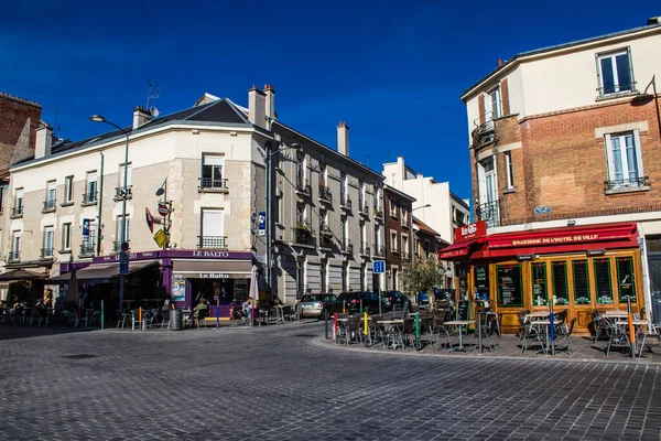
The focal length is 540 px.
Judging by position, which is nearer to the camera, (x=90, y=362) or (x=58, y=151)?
(x=90, y=362)

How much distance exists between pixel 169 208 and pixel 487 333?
685 inches

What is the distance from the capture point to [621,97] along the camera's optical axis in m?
15.5

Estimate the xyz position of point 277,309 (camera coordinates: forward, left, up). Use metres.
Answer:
(24.86, 2.48, -4.11)

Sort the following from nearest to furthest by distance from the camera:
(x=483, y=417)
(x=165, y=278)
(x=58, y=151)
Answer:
1. (x=483, y=417)
2. (x=165, y=278)
3. (x=58, y=151)

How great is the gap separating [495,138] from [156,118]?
73.5ft

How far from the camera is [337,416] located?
627 cm

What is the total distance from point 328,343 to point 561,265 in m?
7.04

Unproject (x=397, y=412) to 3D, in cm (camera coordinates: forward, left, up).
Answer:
(641, -80, -230)

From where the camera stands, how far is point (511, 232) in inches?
659

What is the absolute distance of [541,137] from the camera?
1650 cm

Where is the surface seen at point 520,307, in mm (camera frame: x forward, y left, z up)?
(15766, -5585, -2542)

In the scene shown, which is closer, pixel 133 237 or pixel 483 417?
pixel 483 417

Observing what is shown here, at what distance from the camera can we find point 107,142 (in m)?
30.4

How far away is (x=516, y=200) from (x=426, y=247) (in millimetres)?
34057

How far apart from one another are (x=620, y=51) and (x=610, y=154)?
3147 millimetres

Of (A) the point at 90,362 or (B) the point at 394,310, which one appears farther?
(B) the point at 394,310

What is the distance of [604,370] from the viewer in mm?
9281

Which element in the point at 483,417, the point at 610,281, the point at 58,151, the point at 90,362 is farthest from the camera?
the point at 58,151

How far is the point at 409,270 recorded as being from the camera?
32.6 meters

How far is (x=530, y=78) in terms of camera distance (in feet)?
55.2

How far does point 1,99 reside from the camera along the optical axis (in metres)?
37.8

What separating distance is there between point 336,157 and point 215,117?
383 inches
